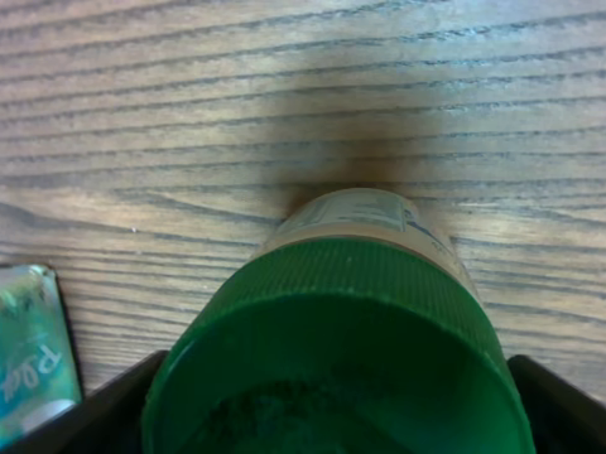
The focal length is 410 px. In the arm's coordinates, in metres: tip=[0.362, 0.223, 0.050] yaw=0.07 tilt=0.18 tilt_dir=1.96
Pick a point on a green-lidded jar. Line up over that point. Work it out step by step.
Green-lidded jar: at (335, 358)
Where the gripper would land: (361, 282)
Offset right in the picture ≈ 0.000 m
Offset up in the picture ≈ 0.024 m (as if seen from straight overhead; perspective puts the point's pixel below the landing spot)
Picture right, in the arm's axes = (cos(yaw), sin(yaw)) = (cos(0.07), sin(0.07)) = (0.998, 0.070)
Picture up, in the arm's axes = (-sin(yaw), cos(yaw)) = (-0.070, 0.998)
Move = offset right × picture right + offset up × picture up = 0.000 × (0.998, 0.070) + 0.024 × (-0.070, 0.998) = (-0.002, 0.024) m
Goal = tip + move = (0.362, 0.223) + (-0.002, 0.024) = (0.360, 0.247) m
Distance to move = √((-0.002)² + 0.024²) = 0.024 m
Lined up before moving (within 0.02 m)? 0.024 ≥ 0.02, so no
